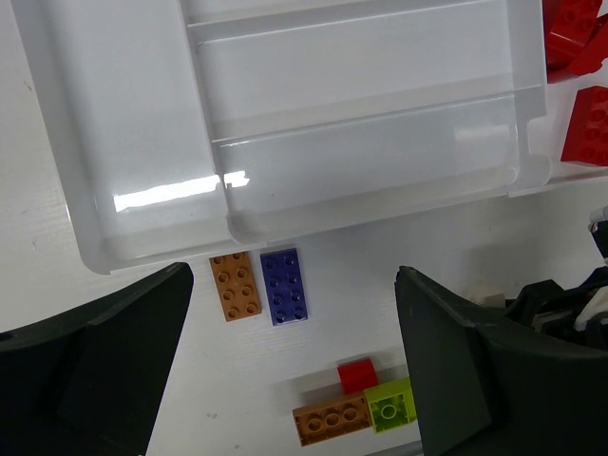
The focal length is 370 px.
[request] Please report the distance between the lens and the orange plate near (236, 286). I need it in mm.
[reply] 316 mm
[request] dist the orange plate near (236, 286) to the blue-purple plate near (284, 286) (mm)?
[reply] 41 mm
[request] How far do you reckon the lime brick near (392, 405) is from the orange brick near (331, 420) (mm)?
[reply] 56 mm
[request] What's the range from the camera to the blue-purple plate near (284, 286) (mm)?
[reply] 321 mm
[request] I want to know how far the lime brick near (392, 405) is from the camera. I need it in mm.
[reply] 315 mm
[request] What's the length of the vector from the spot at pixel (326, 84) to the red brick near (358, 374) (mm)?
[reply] 252 mm
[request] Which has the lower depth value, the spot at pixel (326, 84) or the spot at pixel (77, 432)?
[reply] The spot at pixel (77, 432)
